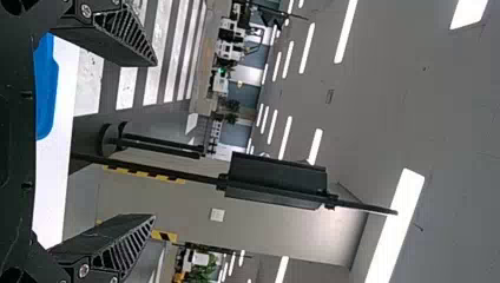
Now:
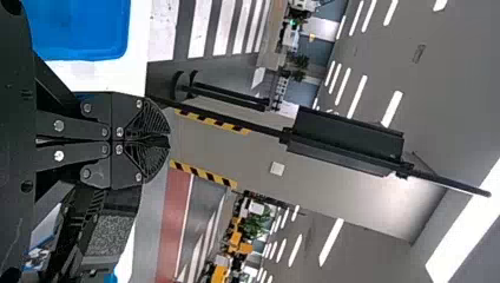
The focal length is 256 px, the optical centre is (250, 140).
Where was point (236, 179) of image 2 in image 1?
[176, 231]
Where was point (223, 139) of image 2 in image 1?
[158, 191]
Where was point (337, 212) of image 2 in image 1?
[280, 251]
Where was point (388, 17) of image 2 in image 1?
[302, 66]
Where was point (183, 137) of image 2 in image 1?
[112, 193]
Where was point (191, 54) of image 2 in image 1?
[119, 106]
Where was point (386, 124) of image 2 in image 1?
[312, 160]
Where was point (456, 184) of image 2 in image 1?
[374, 208]
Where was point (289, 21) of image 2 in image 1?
[217, 69]
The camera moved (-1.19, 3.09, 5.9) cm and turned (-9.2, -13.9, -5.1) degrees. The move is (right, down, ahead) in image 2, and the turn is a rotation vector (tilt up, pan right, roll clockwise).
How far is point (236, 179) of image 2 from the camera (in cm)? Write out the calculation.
Match in image 1: (176, 231)
Lens distortion: small
Without the rotation = (176, 231) rotated by (9.2, 13.9, 5.1) degrees = (236, 180)
Disparity in y = 180 − 179 = 1 px, too small to triangulate
Estimated depth ≈ 263.2 cm
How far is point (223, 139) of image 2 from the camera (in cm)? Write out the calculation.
Match in image 1: (158, 191)
Lens distortion: small
Without the rotation = (158, 191) rotated by (9.2, 13.9, 5.1) degrees = (223, 142)
Disparity in y = 142 − 139 = 3 px, too small to triangulate
Estimated depth ≈ 252.4 cm
